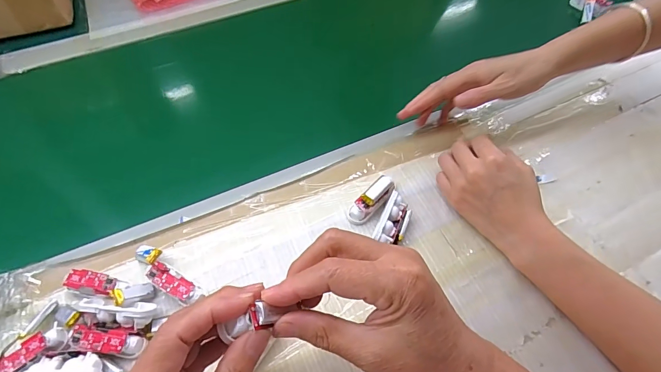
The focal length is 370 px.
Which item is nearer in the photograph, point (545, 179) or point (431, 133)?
point (545, 179)

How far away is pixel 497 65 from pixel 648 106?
0.799ft

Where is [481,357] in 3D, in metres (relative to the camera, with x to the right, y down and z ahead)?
(0.090, 0.102, 0.219)

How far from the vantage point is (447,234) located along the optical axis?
362 mm

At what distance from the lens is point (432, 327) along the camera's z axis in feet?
0.663

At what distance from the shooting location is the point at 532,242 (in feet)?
1.039

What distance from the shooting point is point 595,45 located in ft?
1.209

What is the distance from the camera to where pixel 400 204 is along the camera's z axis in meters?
0.363

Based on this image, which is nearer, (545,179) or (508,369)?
(508,369)

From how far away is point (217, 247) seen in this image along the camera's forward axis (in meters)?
0.352

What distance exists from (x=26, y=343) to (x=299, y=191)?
25.8 cm

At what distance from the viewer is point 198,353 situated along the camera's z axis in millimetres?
229

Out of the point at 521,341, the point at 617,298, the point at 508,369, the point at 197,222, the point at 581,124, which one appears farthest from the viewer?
the point at 581,124

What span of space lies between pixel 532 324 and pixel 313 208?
0.729 feet

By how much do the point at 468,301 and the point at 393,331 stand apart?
0.154 meters

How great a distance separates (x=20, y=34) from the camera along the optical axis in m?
0.524

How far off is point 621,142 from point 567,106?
0.071m

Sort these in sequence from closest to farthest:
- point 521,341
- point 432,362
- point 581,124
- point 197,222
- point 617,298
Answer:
1. point 432,362
2. point 617,298
3. point 521,341
4. point 197,222
5. point 581,124

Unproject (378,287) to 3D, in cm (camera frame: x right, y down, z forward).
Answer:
(2.6, 5.6, 20.1)

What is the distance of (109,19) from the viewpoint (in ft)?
1.859

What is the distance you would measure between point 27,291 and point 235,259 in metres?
0.184

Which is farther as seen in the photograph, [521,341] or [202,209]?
[202,209]

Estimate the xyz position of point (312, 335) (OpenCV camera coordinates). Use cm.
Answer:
(-1.1, 8.7, 21.4)
